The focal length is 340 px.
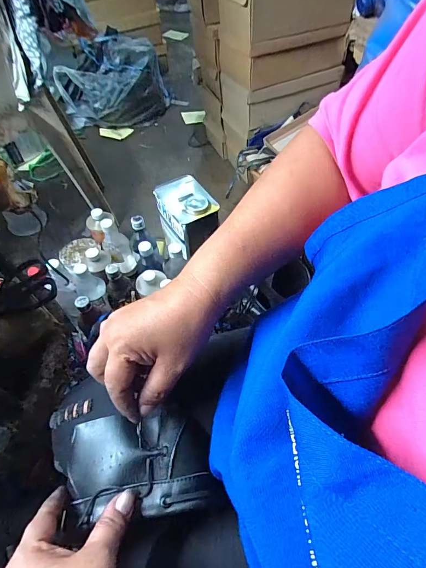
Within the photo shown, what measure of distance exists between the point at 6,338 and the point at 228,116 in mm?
930

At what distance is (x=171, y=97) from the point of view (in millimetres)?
1545

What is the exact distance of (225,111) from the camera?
3.718 ft

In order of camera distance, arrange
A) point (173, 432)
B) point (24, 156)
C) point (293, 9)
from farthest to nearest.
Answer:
1. point (24, 156)
2. point (293, 9)
3. point (173, 432)

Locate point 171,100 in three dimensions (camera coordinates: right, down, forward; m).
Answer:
(-0.174, -0.784, 1.538)

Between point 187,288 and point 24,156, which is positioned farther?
point 24,156

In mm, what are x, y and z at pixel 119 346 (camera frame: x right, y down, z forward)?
(-70, 48, 254)

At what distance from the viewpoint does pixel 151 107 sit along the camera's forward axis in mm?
1467

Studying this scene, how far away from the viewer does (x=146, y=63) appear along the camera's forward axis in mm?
1366

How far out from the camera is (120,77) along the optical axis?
137.3 centimetres

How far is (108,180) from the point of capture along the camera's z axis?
122.1 centimetres

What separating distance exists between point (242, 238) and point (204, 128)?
1.253 m

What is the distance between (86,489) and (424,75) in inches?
14.70

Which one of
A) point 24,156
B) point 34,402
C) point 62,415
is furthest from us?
point 24,156

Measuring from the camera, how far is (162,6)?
2100 millimetres

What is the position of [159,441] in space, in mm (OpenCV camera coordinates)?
(-46, 138, 286)

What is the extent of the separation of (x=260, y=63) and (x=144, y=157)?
560mm

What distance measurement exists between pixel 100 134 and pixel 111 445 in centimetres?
140.2

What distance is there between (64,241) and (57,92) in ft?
2.140

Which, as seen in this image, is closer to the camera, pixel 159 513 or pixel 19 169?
pixel 159 513

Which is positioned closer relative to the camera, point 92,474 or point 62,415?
point 92,474

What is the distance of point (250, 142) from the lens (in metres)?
1.067

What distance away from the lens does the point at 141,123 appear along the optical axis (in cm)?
145.4
